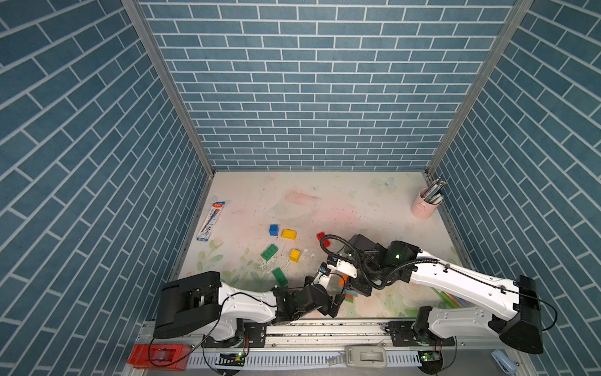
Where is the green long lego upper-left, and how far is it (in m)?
(269, 252), 0.928 m
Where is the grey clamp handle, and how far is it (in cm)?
(354, 356), 69.6 cm
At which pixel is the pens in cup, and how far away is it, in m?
(433, 195), 0.987 m
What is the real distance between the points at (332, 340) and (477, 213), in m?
0.736
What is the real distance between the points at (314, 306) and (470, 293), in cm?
35.7
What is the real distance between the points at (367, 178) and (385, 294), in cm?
58.1
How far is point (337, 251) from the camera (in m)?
0.648
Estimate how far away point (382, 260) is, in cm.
56.0
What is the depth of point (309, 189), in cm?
115.4
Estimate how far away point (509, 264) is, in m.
0.780
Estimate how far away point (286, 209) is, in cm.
108.4
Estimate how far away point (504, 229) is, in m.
0.797
